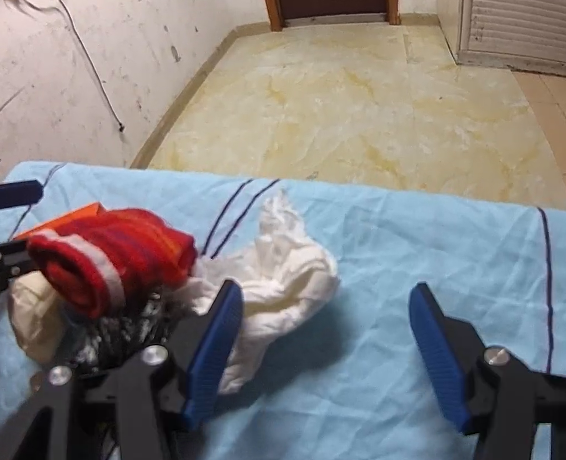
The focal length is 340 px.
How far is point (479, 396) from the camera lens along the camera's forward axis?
2.52 inches

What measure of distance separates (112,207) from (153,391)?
0.173 m

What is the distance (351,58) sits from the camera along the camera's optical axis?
5.590ft

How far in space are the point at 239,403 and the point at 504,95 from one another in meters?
1.719

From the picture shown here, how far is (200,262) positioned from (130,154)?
1438mm

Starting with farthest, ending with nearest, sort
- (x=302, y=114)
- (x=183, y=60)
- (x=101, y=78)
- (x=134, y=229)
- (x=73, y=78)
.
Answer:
(x=183, y=60) → (x=302, y=114) → (x=101, y=78) → (x=73, y=78) → (x=134, y=229)

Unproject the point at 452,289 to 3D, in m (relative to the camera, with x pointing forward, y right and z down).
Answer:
(0.129, 0.070, 0.026)

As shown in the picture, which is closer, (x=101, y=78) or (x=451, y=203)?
(x=451, y=203)

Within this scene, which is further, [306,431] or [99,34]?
[99,34]

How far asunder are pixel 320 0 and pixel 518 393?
2.477 metres

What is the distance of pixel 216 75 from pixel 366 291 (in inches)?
80.95

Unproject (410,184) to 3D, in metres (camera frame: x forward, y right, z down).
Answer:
(1.115, 0.439, -0.155)

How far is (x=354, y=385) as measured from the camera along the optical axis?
120mm

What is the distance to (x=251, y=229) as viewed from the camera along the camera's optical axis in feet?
0.569

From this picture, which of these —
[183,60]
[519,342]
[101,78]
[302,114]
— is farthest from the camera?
[183,60]

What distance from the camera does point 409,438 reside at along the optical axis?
0.337 ft

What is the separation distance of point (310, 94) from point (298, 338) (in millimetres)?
1587

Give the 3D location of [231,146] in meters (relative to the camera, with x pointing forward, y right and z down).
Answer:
(1.453, -0.227, -0.358)

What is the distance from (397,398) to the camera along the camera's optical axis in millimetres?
113

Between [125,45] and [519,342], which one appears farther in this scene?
[125,45]

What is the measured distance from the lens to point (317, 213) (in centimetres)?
16.9

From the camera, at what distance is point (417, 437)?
0.102m

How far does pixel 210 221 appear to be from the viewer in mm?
183
